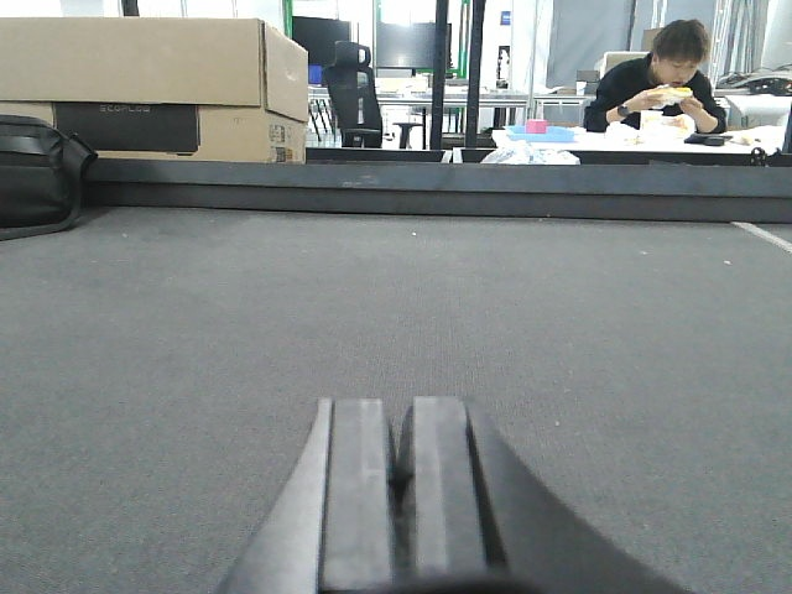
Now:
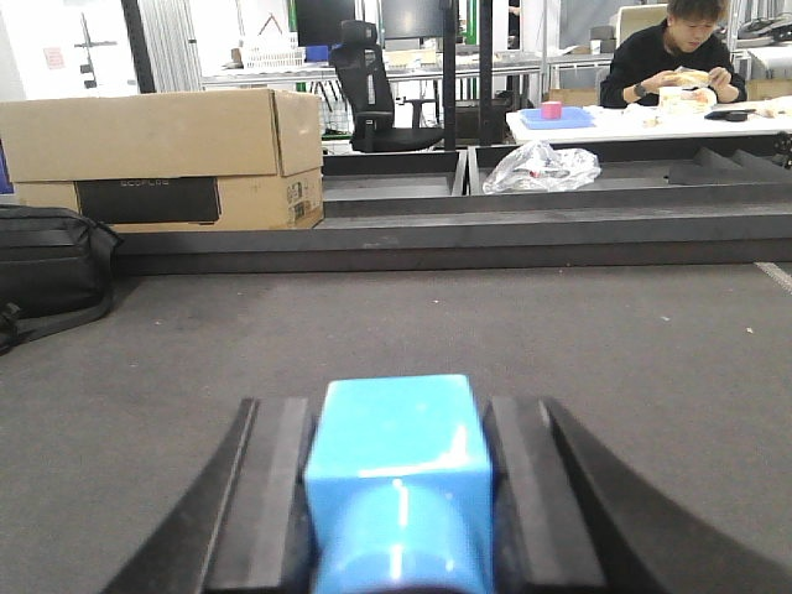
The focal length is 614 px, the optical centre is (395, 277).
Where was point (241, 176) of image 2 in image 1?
[224, 106]
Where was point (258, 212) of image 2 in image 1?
[238, 145]
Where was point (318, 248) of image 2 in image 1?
[297, 184]
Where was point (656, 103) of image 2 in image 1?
[638, 124]
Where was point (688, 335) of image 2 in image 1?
[666, 264]
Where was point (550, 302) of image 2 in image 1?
[529, 238]
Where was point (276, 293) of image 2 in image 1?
[250, 223]
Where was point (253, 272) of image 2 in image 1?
[228, 209]
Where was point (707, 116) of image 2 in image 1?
[686, 141]
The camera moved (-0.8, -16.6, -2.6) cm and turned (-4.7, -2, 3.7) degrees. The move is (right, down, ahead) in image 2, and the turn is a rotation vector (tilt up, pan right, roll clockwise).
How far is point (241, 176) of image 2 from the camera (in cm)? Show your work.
Match in image 1: (224, 106)
Lens distortion: small
Without the rotation = (224, 106) rotated by (4.7, 2, -3.7) degrees = (230, 63)
Shift in y = 63 - 176 = -113 px
Pixels from centre = 63 - 277 = -214 px
Depth = (focal length * move down - pixels from centre * move ahead) / shift = (614 * (-16.6) - (-214) * (-2.6)) / (-113) = (-10192.4 - 556.4) / (-113) = -10748.8 / (-113) = 95.1 cm
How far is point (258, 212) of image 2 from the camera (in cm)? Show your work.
Match in image 1: (238, 145)
Lens distortion: small
Without the rotation = (238, 145) rotated by (4.7, 2, -3.7) degrees = (248, 103)
Shift in y = 103 - 212 = -109 px
Pixels from centre = 103 - 277 = -174 px
Depth = (focal length * move down - pixels from centre * move ahead) / shift = (614 * (-16.6) - (-174) * (-2.6)) / (-109) = (-10192.4 - 452.4) / (-109) = -10644.8 / (-109) = 97.7 cm
